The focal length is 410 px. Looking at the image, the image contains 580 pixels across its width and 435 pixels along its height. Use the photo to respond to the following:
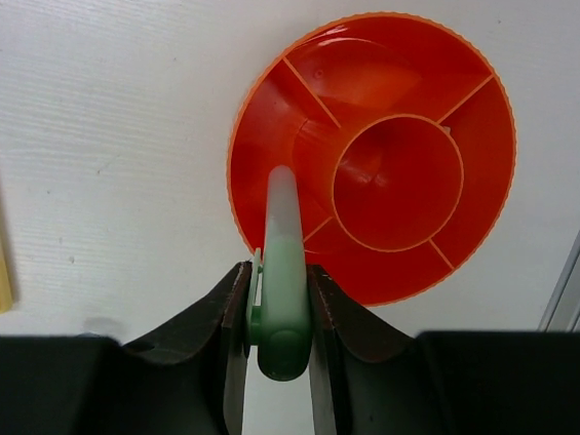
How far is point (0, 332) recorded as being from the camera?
0.290 metres

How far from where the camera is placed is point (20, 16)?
0.233 meters

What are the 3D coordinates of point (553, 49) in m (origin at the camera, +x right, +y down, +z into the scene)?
(0.192, -0.122, 0.296)

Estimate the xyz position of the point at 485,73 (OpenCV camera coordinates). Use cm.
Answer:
(9.4, -7.0, 19.6)

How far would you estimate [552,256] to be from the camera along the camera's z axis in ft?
1.155

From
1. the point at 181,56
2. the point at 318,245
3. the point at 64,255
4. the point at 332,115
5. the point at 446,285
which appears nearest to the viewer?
the point at 332,115

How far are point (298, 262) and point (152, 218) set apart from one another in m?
0.184

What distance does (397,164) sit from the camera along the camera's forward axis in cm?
23.6

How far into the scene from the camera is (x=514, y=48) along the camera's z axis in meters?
0.290

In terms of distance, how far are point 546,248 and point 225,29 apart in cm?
31.2

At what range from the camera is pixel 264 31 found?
0.259 metres

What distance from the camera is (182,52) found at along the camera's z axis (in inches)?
10.02

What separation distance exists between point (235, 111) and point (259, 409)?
0.251 metres

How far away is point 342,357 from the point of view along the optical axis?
0.204 ft

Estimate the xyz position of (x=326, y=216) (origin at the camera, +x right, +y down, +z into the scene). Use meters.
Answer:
(0.018, 0.000, 0.200)

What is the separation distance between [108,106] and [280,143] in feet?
0.378

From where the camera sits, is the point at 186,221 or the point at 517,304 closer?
the point at 186,221

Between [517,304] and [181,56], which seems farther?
[517,304]

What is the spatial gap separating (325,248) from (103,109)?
0.552 feet

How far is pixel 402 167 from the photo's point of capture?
0.230m

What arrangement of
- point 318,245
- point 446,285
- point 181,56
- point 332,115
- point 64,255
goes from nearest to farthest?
point 332,115, point 318,245, point 181,56, point 64,255, point 446,285

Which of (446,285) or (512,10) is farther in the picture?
(446,285)

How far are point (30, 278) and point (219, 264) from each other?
0.442 feet
